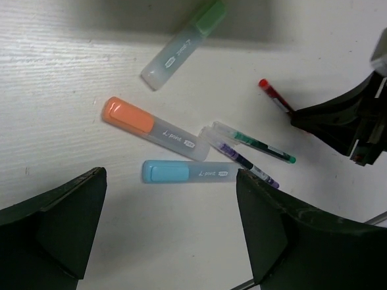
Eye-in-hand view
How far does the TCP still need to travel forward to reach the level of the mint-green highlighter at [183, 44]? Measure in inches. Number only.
6.1

